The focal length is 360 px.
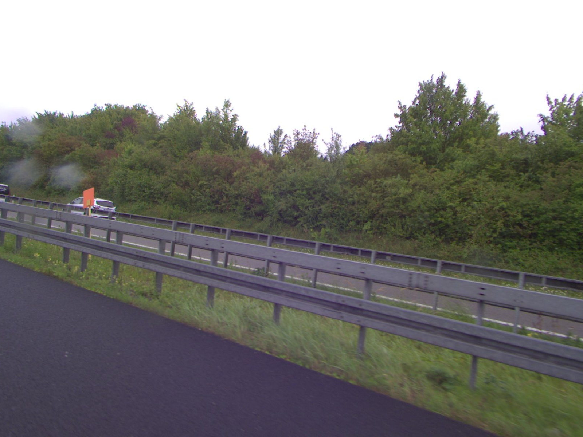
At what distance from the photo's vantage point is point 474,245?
709 inches

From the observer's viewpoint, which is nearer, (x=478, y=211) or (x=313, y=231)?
(x=478, y=211)

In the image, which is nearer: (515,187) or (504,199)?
(504,199)

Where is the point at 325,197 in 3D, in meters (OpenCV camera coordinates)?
(2.33, -1.42, 25.06)

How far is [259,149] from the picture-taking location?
36.8 m

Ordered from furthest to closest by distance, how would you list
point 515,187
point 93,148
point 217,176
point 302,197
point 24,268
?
point 93,148 > point 217,176 > point 302,197 > point 515,187 > point 24,268

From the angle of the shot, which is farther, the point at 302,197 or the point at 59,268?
the point at 302,197

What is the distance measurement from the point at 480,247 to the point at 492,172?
461cm

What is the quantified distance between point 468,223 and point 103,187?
32.7 m

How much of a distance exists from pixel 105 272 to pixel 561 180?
792 inches

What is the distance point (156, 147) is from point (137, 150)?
12.1 feet

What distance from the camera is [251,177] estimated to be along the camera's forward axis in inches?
1101

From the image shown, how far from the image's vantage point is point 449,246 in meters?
19.7

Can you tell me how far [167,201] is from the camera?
104 feet

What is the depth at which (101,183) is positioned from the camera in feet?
120

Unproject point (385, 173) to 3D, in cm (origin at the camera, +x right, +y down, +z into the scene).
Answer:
(623, -288, 2404)

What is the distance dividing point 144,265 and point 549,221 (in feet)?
61.4

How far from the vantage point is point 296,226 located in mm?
24159

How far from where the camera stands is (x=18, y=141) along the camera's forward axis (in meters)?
48.5

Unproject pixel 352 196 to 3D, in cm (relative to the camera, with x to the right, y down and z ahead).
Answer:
(384, -133, 2293)

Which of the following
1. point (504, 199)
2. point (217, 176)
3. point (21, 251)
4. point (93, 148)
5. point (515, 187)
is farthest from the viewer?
point (93, 148)

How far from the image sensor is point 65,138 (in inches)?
1662

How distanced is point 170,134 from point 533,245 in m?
29.9
